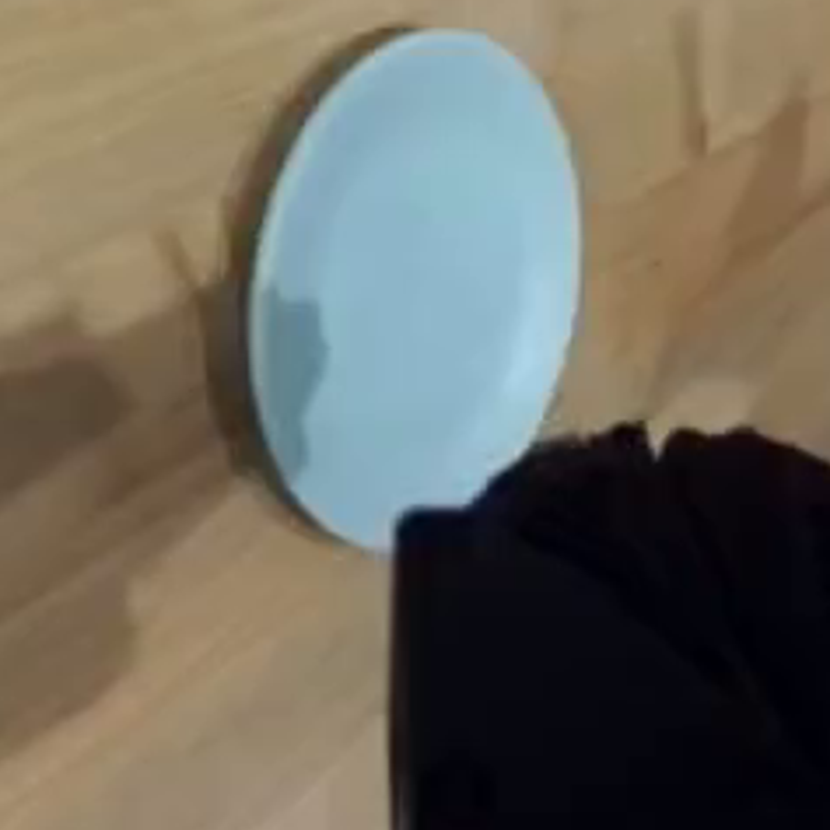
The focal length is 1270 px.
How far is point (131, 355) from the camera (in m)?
0.230
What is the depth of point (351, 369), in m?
0.272
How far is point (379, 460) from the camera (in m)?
0.283
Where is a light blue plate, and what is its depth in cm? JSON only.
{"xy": [418, 239], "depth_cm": 28.3}
